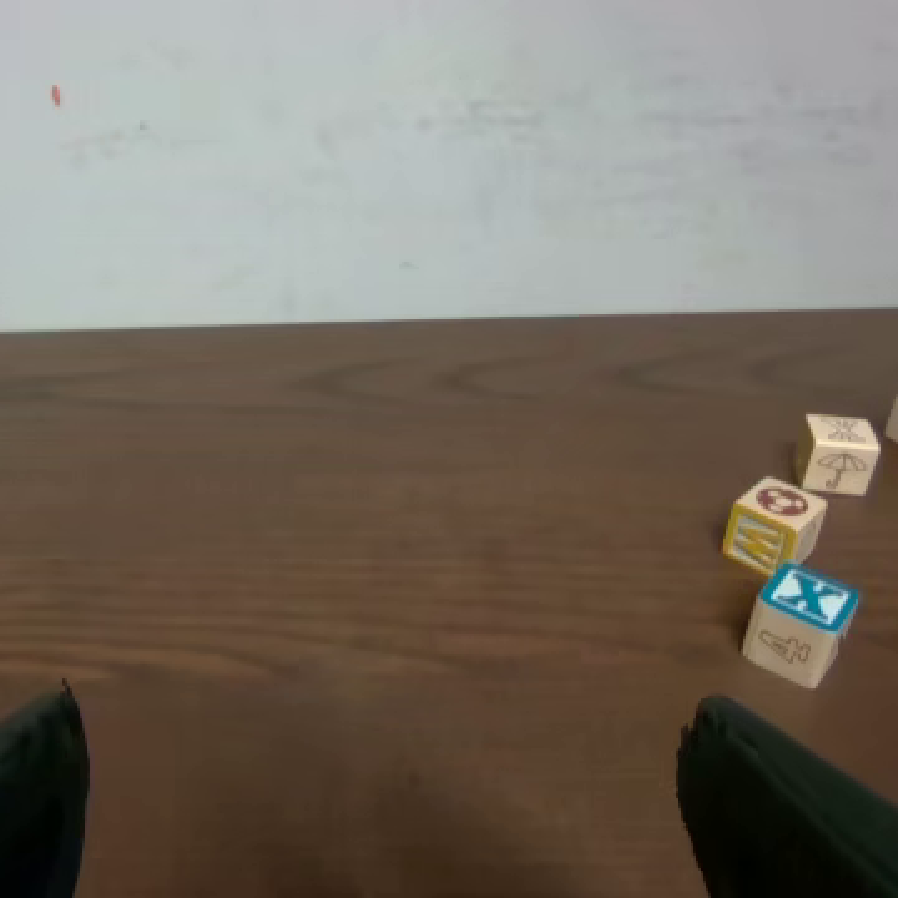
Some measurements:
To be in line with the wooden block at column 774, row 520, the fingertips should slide 16.6cm right.
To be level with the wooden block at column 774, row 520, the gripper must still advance 22.7cm.
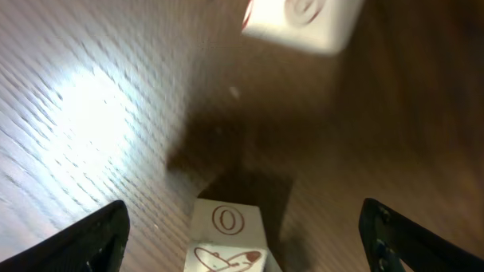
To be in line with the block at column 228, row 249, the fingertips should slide 0.4cm left.
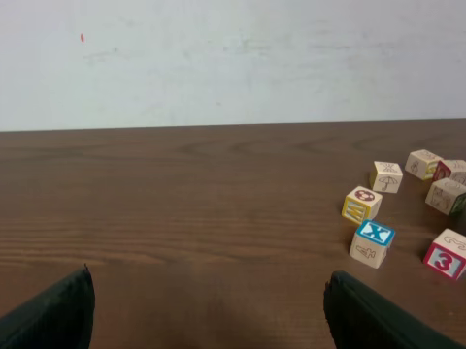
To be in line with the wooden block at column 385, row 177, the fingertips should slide 22.2cm right.
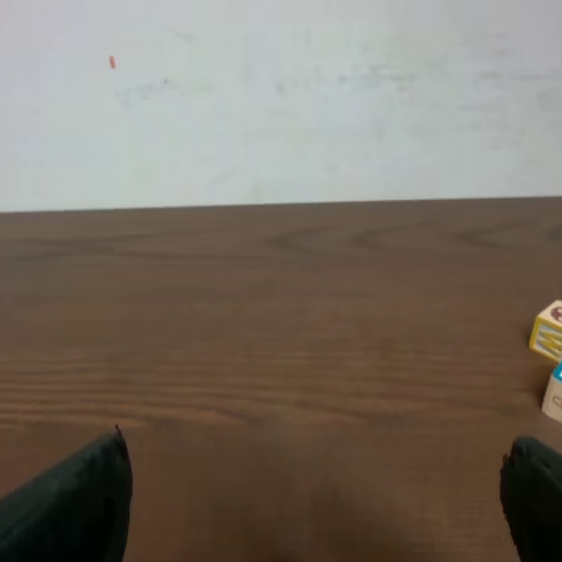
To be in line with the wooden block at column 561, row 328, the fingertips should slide 16.6cm right.
